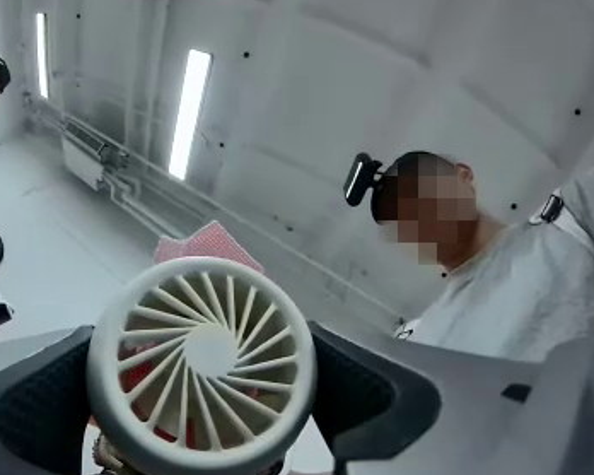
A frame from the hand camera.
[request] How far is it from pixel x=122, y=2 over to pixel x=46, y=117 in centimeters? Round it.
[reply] 254 centimeters.
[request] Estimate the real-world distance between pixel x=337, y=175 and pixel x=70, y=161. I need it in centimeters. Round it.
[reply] 379 centimeters.
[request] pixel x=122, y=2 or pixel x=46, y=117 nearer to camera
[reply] Pixel x=122, y=2.
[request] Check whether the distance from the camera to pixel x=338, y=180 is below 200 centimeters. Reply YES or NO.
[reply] NO.
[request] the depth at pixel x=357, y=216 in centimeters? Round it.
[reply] 312 centimeters.
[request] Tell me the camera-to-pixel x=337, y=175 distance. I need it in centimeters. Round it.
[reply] 289 centimeters.
